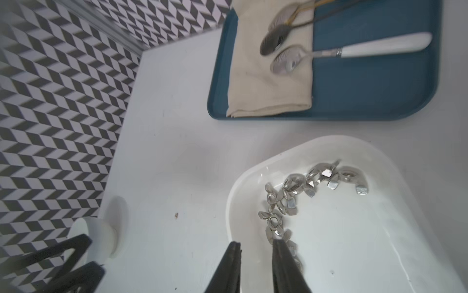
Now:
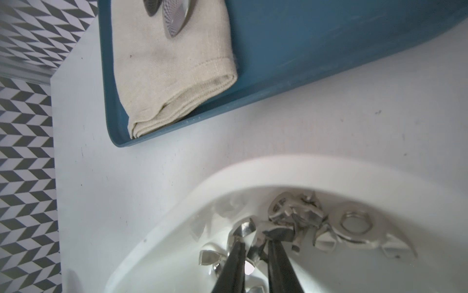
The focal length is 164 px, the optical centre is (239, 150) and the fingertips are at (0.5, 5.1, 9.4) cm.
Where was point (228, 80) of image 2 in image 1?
[305, 106]
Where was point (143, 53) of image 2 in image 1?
[256, 75]
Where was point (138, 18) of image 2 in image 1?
[253, 54]
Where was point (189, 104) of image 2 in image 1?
[280, 110]
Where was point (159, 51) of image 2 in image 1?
[267, 78]
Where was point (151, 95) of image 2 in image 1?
[258, 99]
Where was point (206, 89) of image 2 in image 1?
[292, 106]
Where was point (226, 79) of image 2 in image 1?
[305, 106]
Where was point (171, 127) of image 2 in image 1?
[258, 118]
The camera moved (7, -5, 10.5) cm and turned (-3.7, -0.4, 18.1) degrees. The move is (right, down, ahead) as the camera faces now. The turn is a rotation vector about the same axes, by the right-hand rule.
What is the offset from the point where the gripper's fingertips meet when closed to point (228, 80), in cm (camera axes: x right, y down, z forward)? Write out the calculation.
Same point in image 1: (305, 106)
Lens distortion: small
With the camera's turn undone = (305, 106) rotated by (3.7, 0.4, -18.1) degrees = (289, 75)
Shift in x = 289 - 228 = 61 px
Pixels from centre = 289 - 239 = 50 px
Depth = (focal length * move right - pixels from centre * move ahead) / shift = (164 * 7 - 50 * 10.5) / 61 = (1148 - 525) / 61 = 623 / 61 = 10.2 cm
Right of the camera ≈ -0.7 cm
Down from the camera ≈ -4.1 cm
From the fingertips = (right, down, depth) - fingertips = (-0.7, -4.1, 10.2) - (0.5, 5.1, 9.4) = (-1.2, -9.2, 0.8) cm
Between the fingers? no
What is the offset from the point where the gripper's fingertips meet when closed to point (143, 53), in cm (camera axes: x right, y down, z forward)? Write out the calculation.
Same point in image 1: (256, 75)
Lens distortion: small
With the camera's turn undone = (256, 75) rotated by (3.7, 0.4, -18.1) degrees = (231, 60)
Shift in x = 231 - 143 = 88 px
Pixels from centre = 231 - 239 = -8 px
Depth = (focal length * move right - pixels from centre * move ahead) / shift = (164 * 7 - (-8) * 10.5) / 88 = (1148 - (-84)) / 88 = 1232 / 88 = 14.0 cm
Right of the camera ≈ -8.2 cm
Down from the camera ≈ -7.7 cm
From the fingertips = (right, down, depth) - fingertips = (-8.2, -7.7, 14.0) - (0.5, 5.1, 9.4) = (-8.7, -12.8, 4.6) cm
Between the fingers? no
